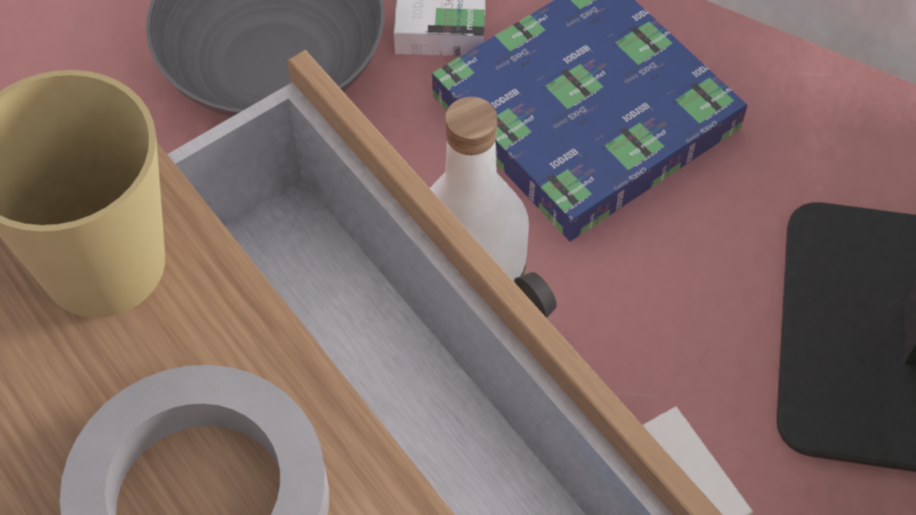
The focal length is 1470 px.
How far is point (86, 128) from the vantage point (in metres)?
0.689

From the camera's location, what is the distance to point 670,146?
1.174 m

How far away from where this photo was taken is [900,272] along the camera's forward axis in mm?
1141

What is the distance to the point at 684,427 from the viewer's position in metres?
0.990

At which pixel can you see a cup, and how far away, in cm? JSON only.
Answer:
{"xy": [75, 176], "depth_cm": 71.3}

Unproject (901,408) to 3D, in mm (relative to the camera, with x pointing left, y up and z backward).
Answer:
(-325, -111, -1080)

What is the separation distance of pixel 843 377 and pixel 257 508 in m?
0.574

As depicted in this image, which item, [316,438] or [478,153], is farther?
[478,153]

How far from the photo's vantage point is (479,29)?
48.89 inches

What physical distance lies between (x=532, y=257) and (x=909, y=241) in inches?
11.65

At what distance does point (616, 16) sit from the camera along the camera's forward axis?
1.244 meters

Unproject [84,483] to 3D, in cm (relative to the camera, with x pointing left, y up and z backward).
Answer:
(16.3, -9.8, -64.1)

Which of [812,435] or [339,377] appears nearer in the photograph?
[339,377]

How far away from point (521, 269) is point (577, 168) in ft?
0.701

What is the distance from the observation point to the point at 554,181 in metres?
1.157

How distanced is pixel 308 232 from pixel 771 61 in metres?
0.550

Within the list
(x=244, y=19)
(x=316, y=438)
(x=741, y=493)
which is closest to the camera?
(x=316, y=438)

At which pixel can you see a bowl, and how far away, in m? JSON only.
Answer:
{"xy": [257, 45], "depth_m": 1.266}

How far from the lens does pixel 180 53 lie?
4.059 feet
